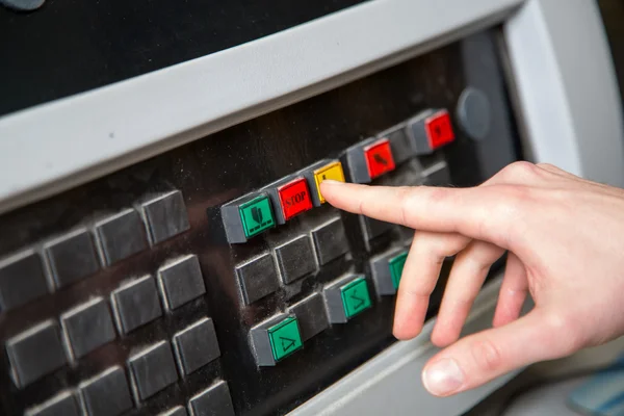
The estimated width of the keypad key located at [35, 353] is 1.8 centimeters.
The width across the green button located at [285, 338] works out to 1.8 centimeters.
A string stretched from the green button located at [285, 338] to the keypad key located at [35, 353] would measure 10.5 centimeters.
